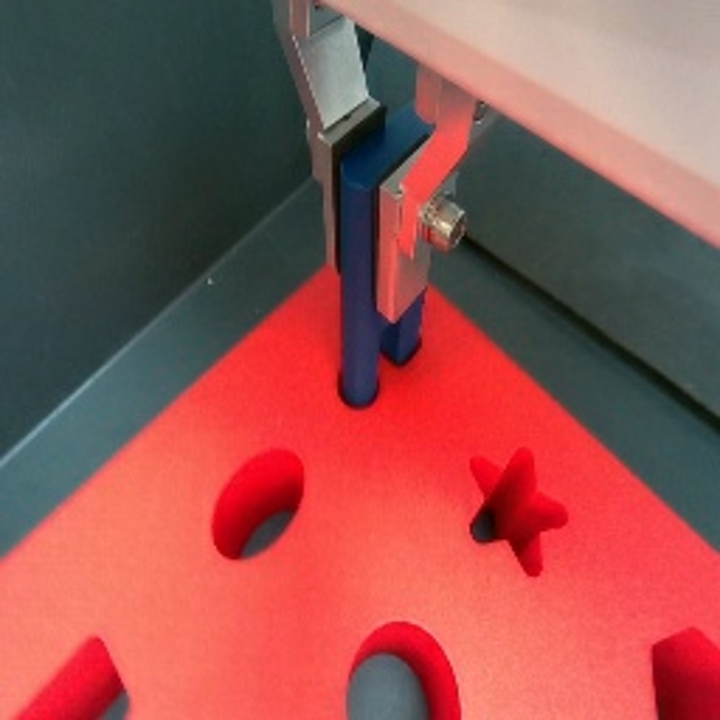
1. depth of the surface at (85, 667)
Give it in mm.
143 mm
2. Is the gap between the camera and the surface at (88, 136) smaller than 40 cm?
yes
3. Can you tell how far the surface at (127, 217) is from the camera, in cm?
22.8 cm
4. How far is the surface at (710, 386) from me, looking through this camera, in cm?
23.1 cm
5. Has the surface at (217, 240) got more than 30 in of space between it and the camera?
no
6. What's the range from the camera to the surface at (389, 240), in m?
0.128 m
